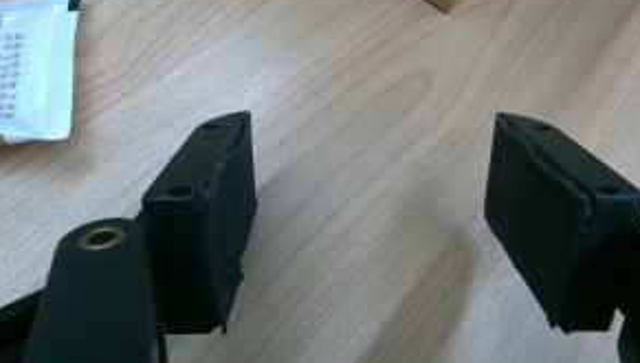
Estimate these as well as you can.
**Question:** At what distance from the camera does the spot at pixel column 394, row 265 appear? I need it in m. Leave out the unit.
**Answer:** 0.106

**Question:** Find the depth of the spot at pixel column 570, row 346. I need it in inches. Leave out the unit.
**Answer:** 4.0

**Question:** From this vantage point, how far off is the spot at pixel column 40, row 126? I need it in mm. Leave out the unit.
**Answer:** 101

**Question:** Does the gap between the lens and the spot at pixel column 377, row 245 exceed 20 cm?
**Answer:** nope

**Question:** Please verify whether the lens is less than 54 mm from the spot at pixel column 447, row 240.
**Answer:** nope

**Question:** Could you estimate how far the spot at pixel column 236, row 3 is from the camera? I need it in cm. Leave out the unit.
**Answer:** 13.4

